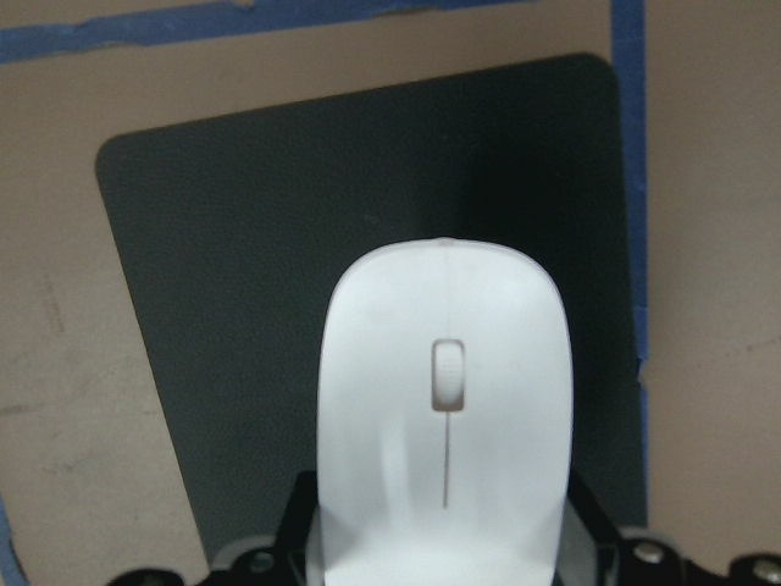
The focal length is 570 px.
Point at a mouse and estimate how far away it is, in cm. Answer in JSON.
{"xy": [446, 387], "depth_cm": 12.7}
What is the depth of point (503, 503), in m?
0.132
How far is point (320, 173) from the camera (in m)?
0.178
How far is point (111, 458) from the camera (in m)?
0.205
